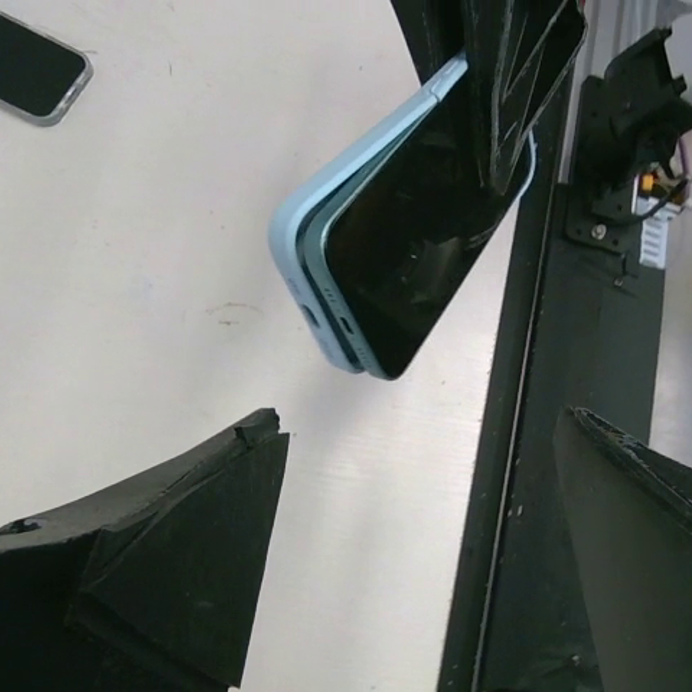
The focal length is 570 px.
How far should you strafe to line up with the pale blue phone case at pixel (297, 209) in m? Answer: For the pale blue phone case at pixel (297, 209): 0.041 metres left.
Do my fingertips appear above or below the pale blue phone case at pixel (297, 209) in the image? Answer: In the image, the fingertips are below the pale blue phone case at pixel (297, 209).
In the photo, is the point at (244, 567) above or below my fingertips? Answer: The point at (244, 567) appears below the fingertips in the photo.
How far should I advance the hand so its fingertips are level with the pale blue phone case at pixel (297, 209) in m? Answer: I'd say 0.067 metres.
